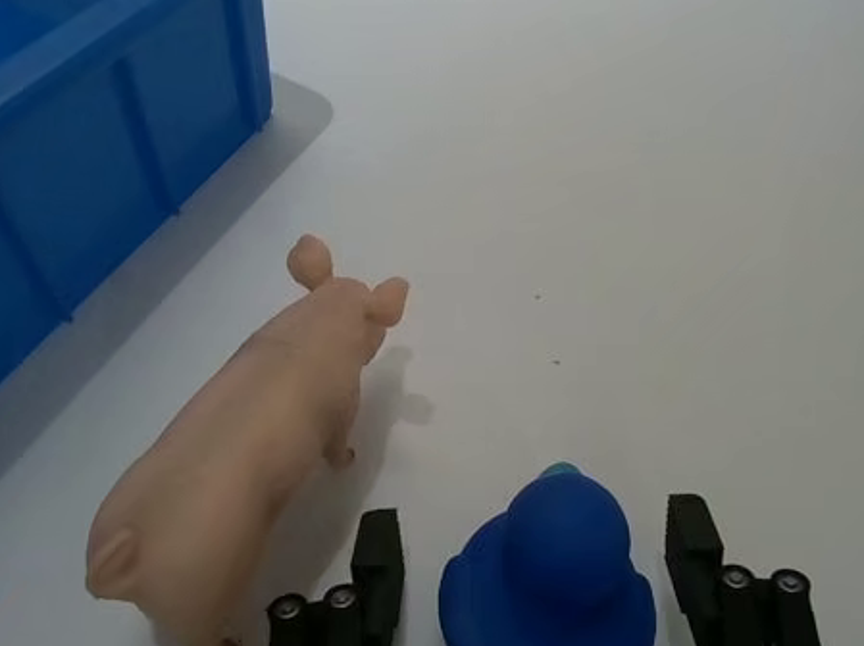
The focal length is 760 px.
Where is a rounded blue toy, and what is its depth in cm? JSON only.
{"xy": [543, 598], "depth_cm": 14.7}
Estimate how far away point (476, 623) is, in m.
0.155
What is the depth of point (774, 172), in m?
0.297
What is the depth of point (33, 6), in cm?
27.5
